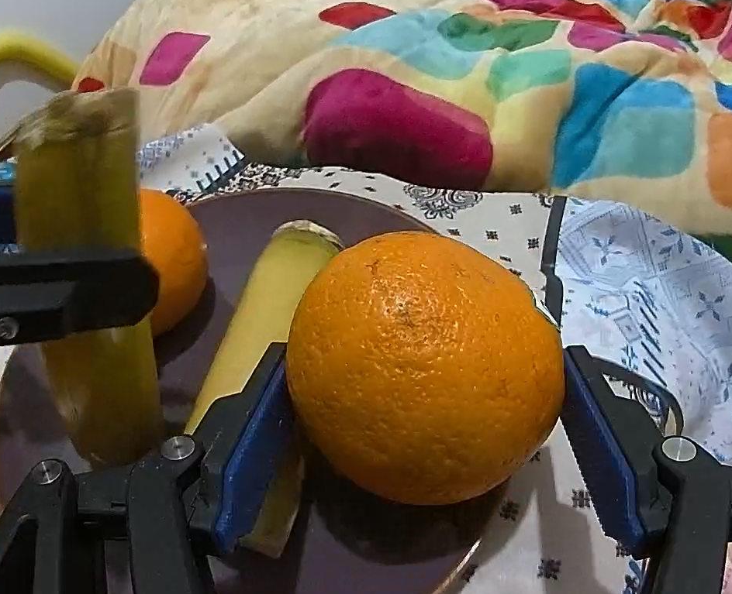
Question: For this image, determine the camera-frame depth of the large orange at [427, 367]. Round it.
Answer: 9 cm

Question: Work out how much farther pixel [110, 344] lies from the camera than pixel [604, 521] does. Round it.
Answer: 4 cm

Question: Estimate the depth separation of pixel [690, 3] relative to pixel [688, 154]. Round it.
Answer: 30 cm

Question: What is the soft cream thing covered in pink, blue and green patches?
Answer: A colourful blanket

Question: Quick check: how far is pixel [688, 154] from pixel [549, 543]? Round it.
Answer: 32 cm

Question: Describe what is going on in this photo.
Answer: A gripper with black arms and blue pads is holding a round fruit above a dark plate. More produce is on or above the plate, and another gripper finger shows at the left. Patterned cloth lies underneath, with bright bedding behind.

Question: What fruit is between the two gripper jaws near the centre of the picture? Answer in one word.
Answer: Orange

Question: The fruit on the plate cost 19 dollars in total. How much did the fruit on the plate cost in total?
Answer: 19 dollars

